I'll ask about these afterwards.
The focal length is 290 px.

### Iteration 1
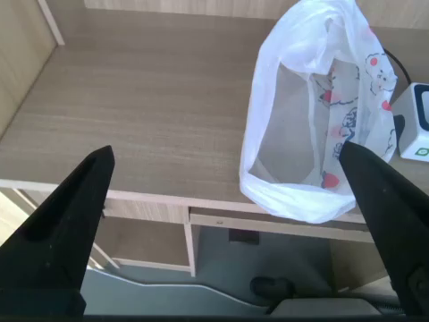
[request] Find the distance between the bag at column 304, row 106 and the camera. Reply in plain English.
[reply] The camera is separated from the bag at column 304, row 106 by 52.4 cm.
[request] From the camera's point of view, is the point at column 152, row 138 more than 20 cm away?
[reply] yes
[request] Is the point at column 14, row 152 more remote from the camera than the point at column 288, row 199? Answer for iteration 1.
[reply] yes

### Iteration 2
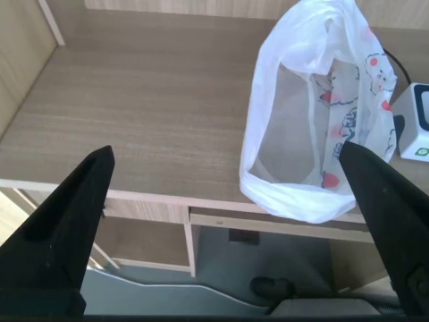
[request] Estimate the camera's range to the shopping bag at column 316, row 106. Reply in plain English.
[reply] Seen from the camera, the shopping bag at column 316, row 106 lies at a depth of 52.5 cm.

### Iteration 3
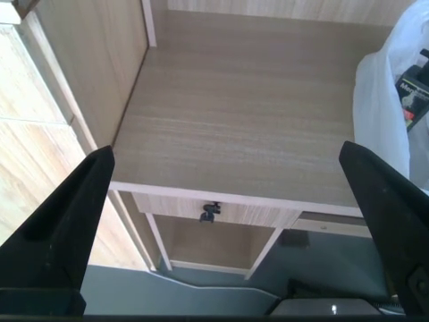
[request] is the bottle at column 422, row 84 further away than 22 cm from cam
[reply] yes
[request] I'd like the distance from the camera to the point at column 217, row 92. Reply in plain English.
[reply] The distance between the lens and the point at column 217, row 92 is 53.7 cm.
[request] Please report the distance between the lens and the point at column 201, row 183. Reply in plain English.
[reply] The distance from the camera to the point at column 201, row 183 is 43.0 cm.
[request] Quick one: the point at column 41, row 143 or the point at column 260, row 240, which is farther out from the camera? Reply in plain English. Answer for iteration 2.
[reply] Depth comparison of the point at column 260, row 240 and the point at column 41, row 143: the farther is the point at column 260, row 240.
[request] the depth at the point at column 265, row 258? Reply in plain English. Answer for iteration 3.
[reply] The distance between the lens and the point at column 265, row 258 is 108.1 cm.
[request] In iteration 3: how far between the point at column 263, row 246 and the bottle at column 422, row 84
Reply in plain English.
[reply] A straight line from the point at column 263, row 246 to the bottle at column 422, row 84 would be 47.4 cm long.
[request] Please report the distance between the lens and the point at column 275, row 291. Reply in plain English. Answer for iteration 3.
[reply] The z-distance from the camera to the point at column 275, row 291 is 102.0 cm.
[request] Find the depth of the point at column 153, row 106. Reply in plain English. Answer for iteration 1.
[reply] The range from the camera to the point at column 153, row 106 is 50.8 cm.
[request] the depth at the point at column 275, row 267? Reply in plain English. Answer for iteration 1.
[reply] The distance from the camera to the point at column 275, row 267 is 106.2 cm.
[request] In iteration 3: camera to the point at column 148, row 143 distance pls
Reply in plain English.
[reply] The z-distance from the camera to the point at column 148, row 143 is 46.3 cm.
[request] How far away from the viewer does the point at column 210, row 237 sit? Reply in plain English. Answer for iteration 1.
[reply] The camera is separated from the point at column 210, row 237 by 110.8 cm.
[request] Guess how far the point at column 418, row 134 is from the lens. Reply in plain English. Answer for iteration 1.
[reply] The image puts the point at column 418, row 134 at a depth of 44.8 cm.
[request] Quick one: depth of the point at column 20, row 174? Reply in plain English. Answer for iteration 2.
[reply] The point at column 20, row 174 has a depth from the camera of 41.8 cm.
